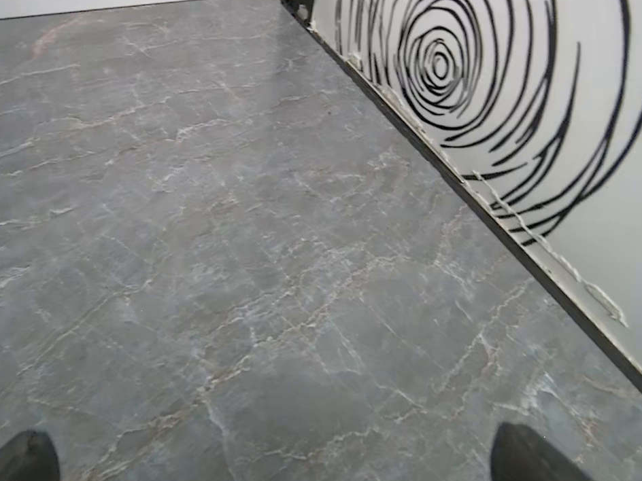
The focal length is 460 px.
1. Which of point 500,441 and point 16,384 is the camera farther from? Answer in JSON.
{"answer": "point 16,384"}
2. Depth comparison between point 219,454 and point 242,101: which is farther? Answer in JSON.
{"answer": "point 242,101"}
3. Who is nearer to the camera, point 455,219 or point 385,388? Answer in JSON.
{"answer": "point 385,388"}
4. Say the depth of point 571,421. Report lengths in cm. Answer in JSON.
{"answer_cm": 22.8}
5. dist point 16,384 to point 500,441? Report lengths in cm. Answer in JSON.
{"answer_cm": 18.4}
